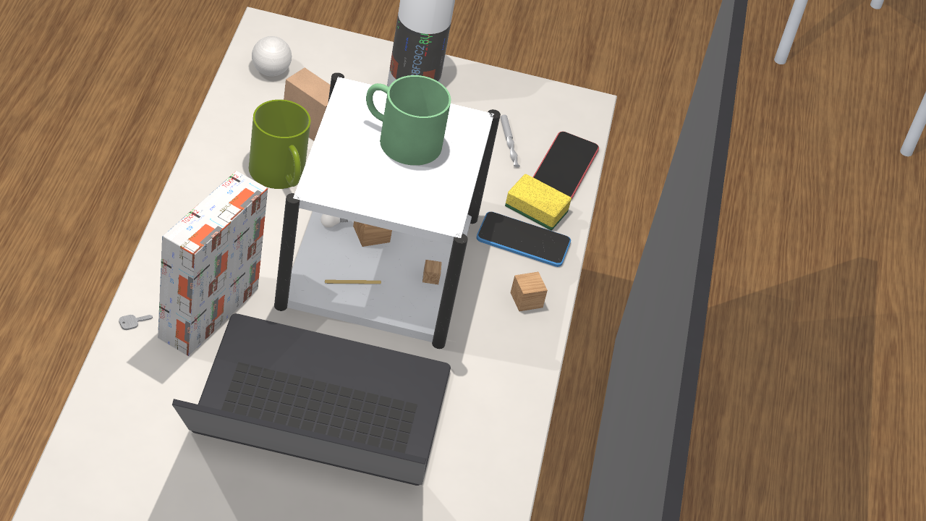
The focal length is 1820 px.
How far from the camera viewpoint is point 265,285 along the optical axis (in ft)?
8.953

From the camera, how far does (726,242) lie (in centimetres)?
383.5

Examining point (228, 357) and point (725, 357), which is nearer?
point (228, 357)

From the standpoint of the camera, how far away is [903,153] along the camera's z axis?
4116mm

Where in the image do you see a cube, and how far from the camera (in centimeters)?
[529, 291], 274.7 centimeters

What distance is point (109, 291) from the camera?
3484 mm

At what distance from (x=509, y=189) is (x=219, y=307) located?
56.9cm

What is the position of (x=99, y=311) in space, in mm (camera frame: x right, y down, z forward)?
(-688, 97, 3447)

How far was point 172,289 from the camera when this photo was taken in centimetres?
253.6

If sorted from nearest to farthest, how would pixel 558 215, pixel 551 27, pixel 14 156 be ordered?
pixel 558 215, pixel 14 156, pixel 551 27

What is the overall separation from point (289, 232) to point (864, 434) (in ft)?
4.723

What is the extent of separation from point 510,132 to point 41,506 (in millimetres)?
1044

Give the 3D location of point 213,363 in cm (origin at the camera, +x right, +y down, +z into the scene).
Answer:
(-35.7, 14.7, 259.6)

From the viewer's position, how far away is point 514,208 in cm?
291.6

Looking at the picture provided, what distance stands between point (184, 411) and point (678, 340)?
0.646m

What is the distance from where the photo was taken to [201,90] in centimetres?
392.0

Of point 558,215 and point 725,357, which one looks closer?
point 558,215

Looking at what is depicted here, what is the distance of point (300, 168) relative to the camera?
280.9 centimetres
